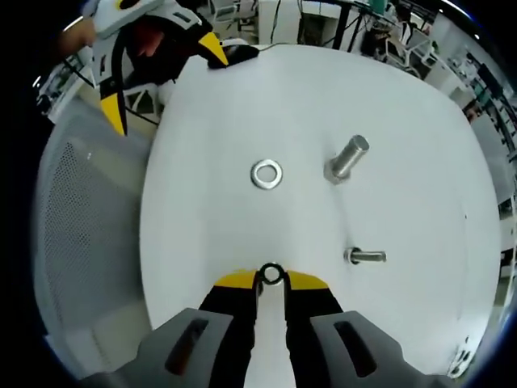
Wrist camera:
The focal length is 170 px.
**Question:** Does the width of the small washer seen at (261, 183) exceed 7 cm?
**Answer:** Nope.

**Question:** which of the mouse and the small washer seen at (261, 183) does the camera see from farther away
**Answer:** The mouse is the more distant one.

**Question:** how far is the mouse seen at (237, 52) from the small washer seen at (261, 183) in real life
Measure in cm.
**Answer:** Roughly 27.9 cm.

